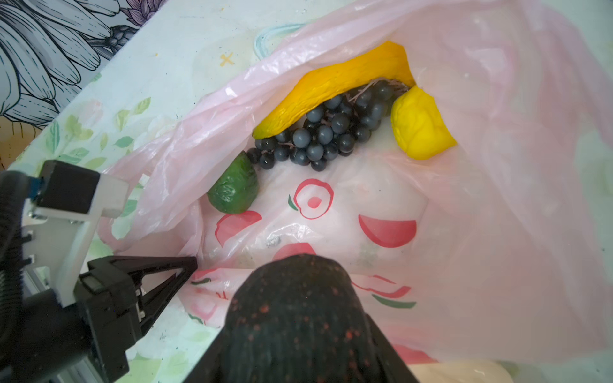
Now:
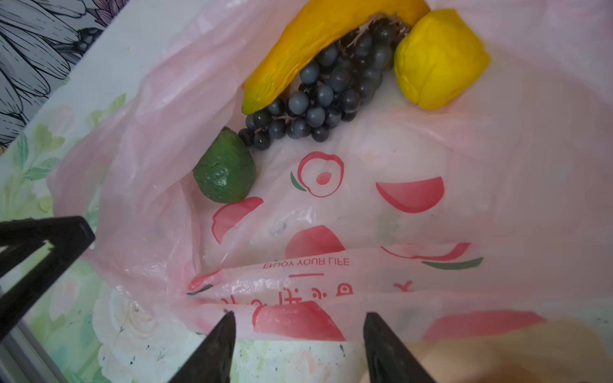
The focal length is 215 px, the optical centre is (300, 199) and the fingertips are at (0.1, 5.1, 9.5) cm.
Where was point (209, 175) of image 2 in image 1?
[218, 191]
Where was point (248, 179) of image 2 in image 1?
[251, 196]
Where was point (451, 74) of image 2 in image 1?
[433, 138]
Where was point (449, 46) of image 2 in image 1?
[435, 114]
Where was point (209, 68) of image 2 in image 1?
[232, 120]
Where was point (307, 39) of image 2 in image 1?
[314, 93]
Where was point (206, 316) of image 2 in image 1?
[200, 304]
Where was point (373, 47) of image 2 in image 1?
[372, 101]
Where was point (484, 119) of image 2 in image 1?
[458, 179]
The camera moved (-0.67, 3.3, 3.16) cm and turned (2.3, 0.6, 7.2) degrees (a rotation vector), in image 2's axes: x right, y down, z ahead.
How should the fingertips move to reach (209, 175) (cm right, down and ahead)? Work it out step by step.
Same point in image 1: (218, 191)
Lens distortion: small
With the camera's turn undone = (218, 191) rotated by (-2.3, -0.6, -7.2) degrees = (216, 210)
Disparity in y = 210 - 175 = 35 px
Pixels from centre = 210 - 199 = 11 px
Depth = (focal length * move down - pixels from centre * move ahead) / disparity = (215 * 3.3 - 11 * 3.16) / 35 = (709.5 - 34.76) / 35 = 674.74 / 35 = 19.3 cm
Right of the camera ~ -8.2 cm
Down from the camera ~ -2.0 cm
From the fingertips = (right, down, depth) - fingertips = (-8.2, -2.0, 19.3) - (0.1, 5.1, 9.5) = (-8.3, -7.1, 9.8) cm
Is that point where the fingertips would close? no
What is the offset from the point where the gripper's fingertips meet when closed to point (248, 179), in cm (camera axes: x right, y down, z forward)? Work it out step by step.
Same point in image 1: (251, 196)
Lens distortion: small
With the camera's turn undone = (251, 196) rotated by (-2.3, -0.6, -7.2) degrees = (249, 211)
Disparity in y = 211 - 179 = 32 px
Pixels from centre = 211 - 199 = 12 px
Depth = (focal length * move down - pixels from centre * move ahead) / disparity = (215 * 3.3 - 12 * 3.16) / 32 = (709.5 - 37.92) / 32 = 671.58 / 32 = 21.0 cm
Right of the camera = (x - centre x) * depth / focal length = (248 - 300) * 21.0 / 215 = -5.1 cm
Down from the camera = (y - centre y) * depth / focal length = (179 - 199) * 21.0 / 215 = -2.0 cm
From the fingertips = (right, down, depth) - fingertips = (-5.1, -2.0, 21.0) - (0.1, 5.1, 9.5) = (-5.2, -7.1, 11.5) cm
Is that point where the fingertips would close? no
